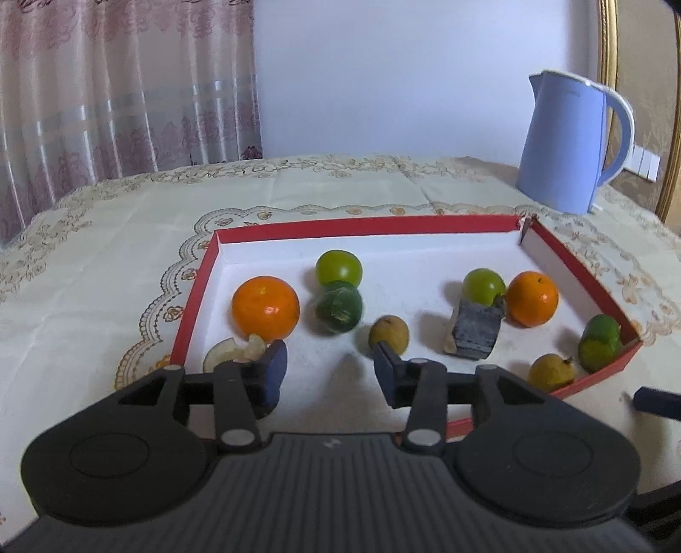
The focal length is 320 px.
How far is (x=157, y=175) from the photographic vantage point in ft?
1.658

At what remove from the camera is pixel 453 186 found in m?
0.444

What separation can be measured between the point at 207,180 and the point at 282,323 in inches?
14.35

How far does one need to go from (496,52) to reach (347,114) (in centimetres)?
56.4

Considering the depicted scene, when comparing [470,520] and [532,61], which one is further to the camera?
[532,61]

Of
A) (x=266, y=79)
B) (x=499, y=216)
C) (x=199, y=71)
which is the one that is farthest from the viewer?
(x=266, y=79)

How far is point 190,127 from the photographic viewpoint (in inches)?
35.62

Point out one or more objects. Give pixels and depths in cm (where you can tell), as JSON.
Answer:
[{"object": "green tomato", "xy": [339, 267], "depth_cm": 21.7}, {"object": "small brown fruit", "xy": [388, 334]}, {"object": "pale peel scrap", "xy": [221, 351], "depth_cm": 14.9}, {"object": "red tray", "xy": [366, 223], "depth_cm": 27.1}, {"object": "dark sugarcane stub", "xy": [475, 332], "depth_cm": 16.9}]

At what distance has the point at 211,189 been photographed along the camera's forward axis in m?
0.425

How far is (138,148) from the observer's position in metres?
0.720

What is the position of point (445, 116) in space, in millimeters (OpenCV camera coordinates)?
(372, -509, 918)

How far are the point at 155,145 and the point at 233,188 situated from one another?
54.5cm

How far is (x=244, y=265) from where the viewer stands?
0.866 feet

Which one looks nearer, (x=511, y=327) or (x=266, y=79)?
(x=511, y=327)

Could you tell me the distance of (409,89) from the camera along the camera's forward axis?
90.6 cm

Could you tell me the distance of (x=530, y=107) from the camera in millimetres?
793

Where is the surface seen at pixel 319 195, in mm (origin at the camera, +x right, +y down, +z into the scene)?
(-18, -96, 403)

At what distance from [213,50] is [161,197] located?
805 millimetres
